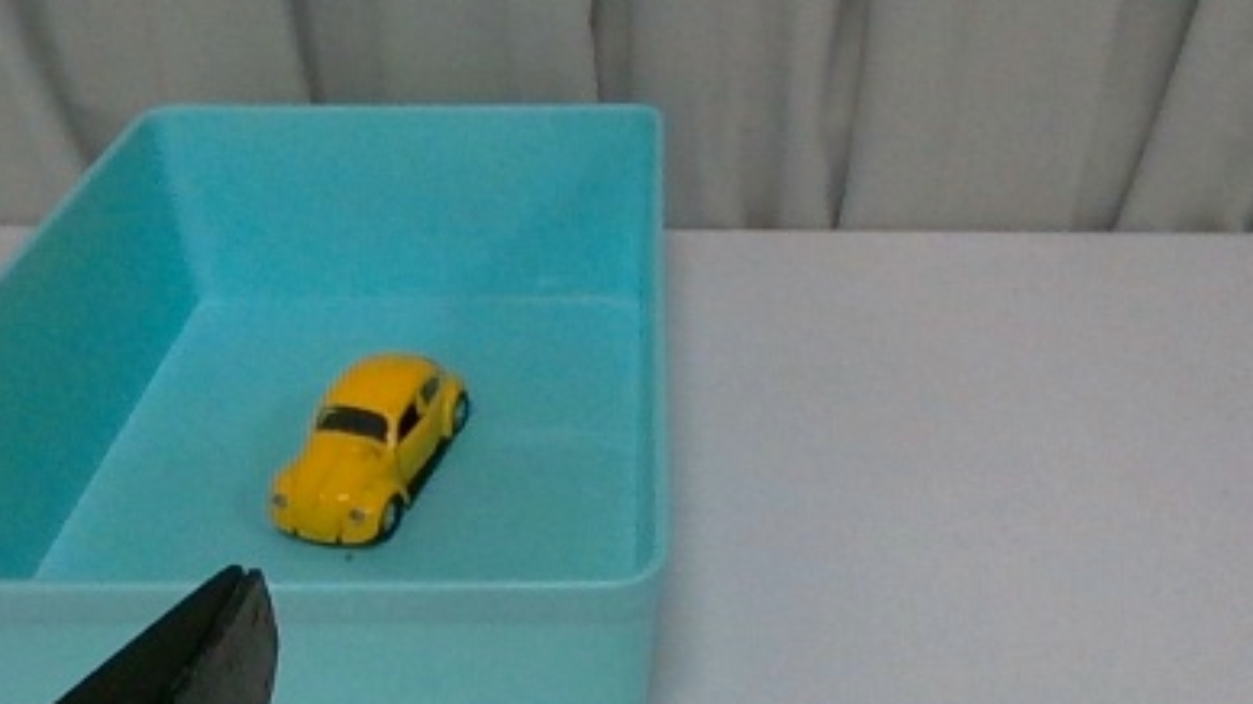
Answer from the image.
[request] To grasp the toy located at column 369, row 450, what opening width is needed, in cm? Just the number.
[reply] 4.5
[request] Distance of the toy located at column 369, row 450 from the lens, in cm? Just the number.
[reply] 45.7
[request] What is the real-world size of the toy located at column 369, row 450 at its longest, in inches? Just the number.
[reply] 3.2
